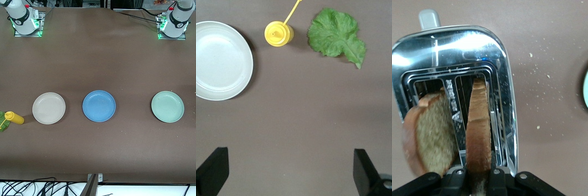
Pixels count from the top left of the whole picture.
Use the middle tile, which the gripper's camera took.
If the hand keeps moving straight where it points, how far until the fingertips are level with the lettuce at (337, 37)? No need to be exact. roughly 38 centimetres
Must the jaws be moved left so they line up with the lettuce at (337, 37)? nope
